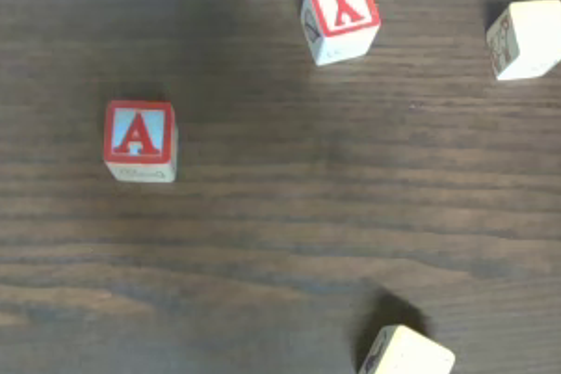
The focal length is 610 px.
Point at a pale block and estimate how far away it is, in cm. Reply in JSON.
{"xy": [532, 28], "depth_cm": 30.7}
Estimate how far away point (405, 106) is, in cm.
32.5
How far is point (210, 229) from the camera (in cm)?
30.1
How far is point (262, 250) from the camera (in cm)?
30.2
